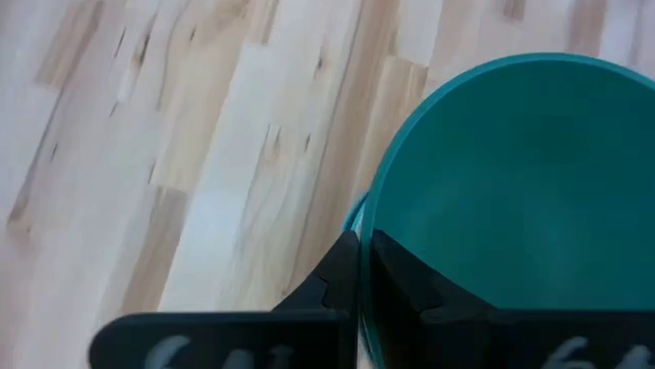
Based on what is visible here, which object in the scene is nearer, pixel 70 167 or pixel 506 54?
pixel 70 167

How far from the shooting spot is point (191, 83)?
0.963ft

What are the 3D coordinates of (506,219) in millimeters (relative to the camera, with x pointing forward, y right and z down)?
(154, 82, 15)

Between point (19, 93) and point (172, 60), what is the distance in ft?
0.410

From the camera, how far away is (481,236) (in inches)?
6.01

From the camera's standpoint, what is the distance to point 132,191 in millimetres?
276

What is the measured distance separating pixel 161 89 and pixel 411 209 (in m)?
0.254

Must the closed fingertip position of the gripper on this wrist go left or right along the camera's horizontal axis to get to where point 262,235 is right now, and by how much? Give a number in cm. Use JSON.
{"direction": "left", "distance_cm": 6.9}

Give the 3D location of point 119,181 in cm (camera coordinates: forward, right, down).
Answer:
(27.6, -17.7, -0.5)

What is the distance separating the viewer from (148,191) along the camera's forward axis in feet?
0.911

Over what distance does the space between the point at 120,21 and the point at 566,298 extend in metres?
0.384

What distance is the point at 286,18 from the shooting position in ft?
1.025

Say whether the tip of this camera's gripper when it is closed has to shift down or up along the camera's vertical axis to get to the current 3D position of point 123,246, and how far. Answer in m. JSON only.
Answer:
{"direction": "down", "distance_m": 0.029}

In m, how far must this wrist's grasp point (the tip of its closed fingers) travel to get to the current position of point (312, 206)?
0.185

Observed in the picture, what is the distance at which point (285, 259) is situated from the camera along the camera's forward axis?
0.933 feet

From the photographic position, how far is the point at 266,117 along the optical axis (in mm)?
298

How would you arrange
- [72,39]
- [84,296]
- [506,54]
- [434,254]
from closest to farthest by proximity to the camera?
[434,254]
[84,296]
[72,39]
[506,54]

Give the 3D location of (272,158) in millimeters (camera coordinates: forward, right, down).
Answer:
(294, -51, -26)

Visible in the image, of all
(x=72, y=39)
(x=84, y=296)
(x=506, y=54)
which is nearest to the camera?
(x=84, y=296)

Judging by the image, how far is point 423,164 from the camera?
138 millimetres

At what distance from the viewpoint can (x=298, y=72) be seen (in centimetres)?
30.7

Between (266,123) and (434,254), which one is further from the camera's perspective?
(266,123)

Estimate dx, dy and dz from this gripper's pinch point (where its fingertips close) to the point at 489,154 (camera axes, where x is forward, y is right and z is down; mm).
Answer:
(38, 61, -34)

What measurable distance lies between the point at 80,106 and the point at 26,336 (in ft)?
0.614

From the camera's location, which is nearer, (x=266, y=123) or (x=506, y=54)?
(x=266, y=123)

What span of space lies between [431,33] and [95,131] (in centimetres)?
32.2

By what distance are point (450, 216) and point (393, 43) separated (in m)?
0.231
